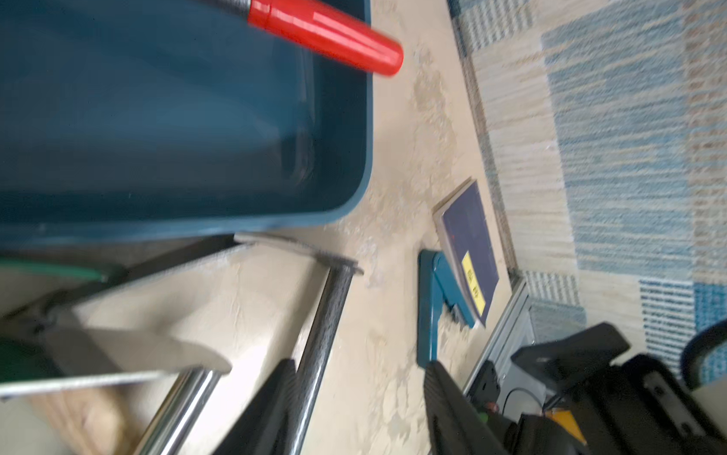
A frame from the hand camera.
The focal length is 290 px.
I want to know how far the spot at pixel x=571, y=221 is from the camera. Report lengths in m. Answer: The camera is 0.527m from the spot at pixel x=571, y=221.
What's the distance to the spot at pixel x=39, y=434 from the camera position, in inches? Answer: I'd say 6.5in.
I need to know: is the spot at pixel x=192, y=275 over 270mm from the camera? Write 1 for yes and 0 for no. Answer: 0
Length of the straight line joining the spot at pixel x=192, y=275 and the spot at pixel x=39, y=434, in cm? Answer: Best guess: 10.3cm.
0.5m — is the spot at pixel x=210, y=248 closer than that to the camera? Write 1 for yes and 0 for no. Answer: 1
